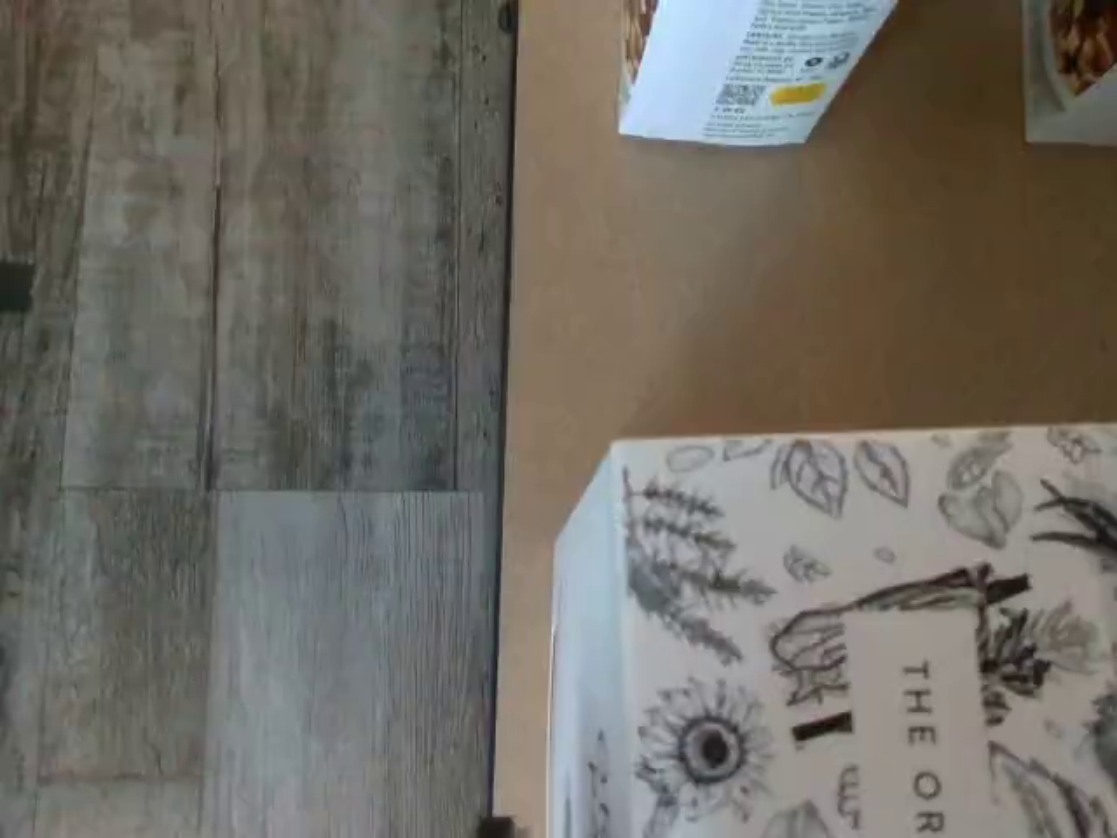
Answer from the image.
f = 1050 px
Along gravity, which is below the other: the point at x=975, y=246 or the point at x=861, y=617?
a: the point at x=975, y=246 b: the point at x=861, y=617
a: the point at x=975, y=246
